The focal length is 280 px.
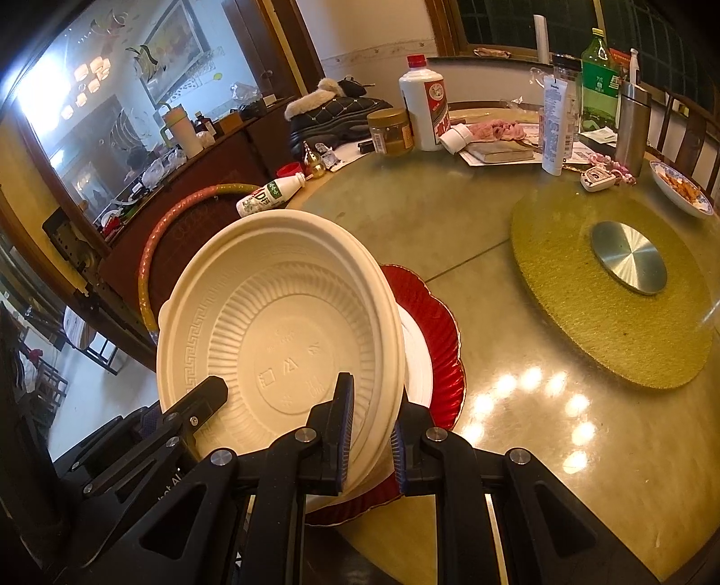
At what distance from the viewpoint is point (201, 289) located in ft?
0.517

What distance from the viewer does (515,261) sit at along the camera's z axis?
279mm

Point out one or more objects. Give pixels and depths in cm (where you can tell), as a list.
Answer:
- red scalloped plate [441, 324]
- gold turntable mat [607, 288]
- jar [391, 131]: 40.9 cm
- large cream disposable bowl [279, 324]: 17.6 cm
- white plate [418, 360]: 14.8 cm

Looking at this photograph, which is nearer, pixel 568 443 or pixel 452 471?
pixel 452 471

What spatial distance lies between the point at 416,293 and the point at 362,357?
0.055m

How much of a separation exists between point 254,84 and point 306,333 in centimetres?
174.3

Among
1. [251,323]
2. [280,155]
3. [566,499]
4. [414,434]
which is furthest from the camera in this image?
[280,155]

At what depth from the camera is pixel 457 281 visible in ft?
0.937

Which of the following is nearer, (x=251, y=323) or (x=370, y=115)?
(x=251, y=323)

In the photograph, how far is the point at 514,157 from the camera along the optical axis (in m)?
0.362

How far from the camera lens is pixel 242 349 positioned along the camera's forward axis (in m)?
0.174

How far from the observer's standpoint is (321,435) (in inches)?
3.12

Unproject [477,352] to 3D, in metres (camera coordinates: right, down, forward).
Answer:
(0.101, 0.039, 0.238)

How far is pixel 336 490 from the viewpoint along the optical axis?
0.216 feet

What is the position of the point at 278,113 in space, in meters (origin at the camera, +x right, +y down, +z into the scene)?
(-0.475, -1.047, 1.155)

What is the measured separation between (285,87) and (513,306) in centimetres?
167.3

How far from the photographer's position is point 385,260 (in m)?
0.325

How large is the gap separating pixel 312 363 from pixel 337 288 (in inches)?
1.86
